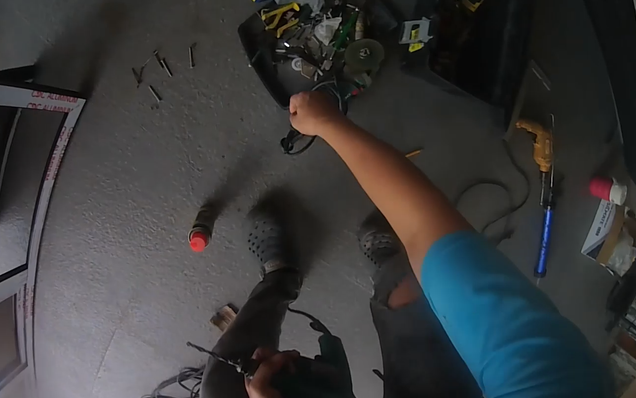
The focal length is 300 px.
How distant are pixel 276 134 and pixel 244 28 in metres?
0.274

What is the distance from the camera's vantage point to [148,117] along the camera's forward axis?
63.6cm

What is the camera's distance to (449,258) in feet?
0.790

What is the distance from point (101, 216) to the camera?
2.247 ft

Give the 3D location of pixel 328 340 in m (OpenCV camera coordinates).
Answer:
(0.015, 0.265, 0.523)

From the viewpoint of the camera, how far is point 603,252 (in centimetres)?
108.8

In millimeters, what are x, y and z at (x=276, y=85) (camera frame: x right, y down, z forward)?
(-101, -270, 681)

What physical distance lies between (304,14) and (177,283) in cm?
79.1

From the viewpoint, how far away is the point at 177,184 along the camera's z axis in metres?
0.709

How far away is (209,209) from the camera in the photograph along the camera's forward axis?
0.744 m

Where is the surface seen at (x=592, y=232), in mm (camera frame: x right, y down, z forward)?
(1607, 178, 1220)

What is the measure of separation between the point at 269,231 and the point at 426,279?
21.08 inches

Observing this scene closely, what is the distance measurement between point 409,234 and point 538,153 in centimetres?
98.7

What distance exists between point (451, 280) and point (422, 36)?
0.552 meters

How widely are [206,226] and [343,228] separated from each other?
38.7 centimetres

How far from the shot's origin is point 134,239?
0.721 m

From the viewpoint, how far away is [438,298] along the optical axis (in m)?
0.243

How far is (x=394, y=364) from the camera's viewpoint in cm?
43.7
